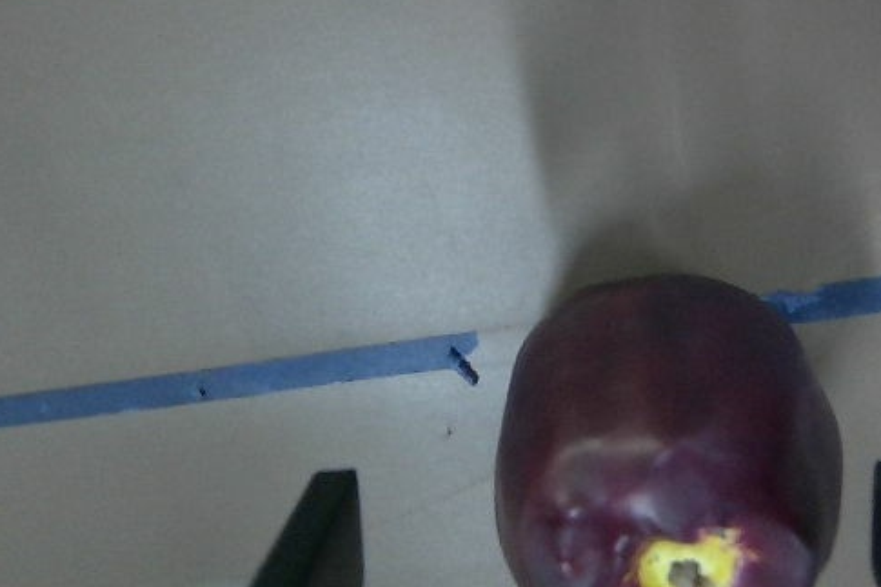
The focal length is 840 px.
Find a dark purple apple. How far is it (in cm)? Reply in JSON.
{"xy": [667, 453], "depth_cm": 14.9}
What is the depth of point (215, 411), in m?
0.235
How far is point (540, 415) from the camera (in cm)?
16.4
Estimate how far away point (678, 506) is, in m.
0.147
